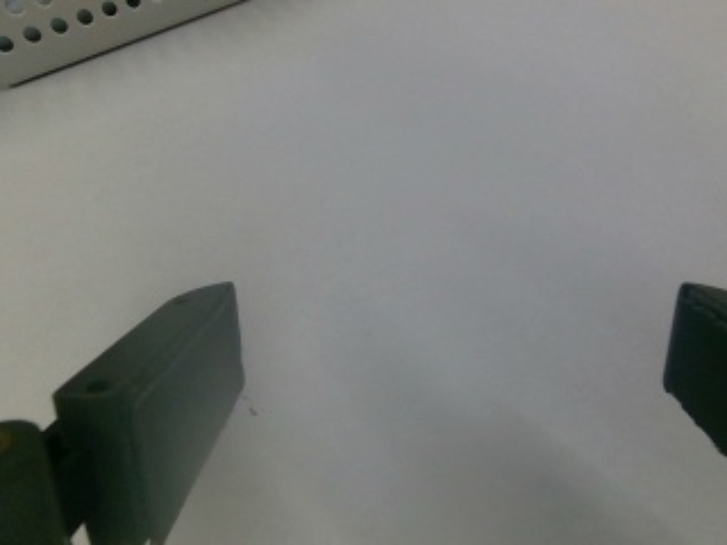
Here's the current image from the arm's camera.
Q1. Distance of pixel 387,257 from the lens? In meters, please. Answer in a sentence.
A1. The distance from the camera to pixel 387,257 comes out to 0.186 m.

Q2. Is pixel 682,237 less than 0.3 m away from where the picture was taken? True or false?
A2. true

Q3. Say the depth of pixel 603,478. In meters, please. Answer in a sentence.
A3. The camera is separated from pixel 603,478 by 0.126 m.

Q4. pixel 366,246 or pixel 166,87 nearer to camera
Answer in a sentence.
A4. Comparing pixel 366,246 and pixel 166,87, the smaller distance from the camera belongs to pixel 366,246.

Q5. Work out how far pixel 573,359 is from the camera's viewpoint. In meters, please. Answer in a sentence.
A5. Relative to the camera, pixel 573,359 sits at a depth of 0.149 m.

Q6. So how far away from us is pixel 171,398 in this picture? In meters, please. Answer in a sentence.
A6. From the lens, pixel 171,398 is about 0.070 m away.

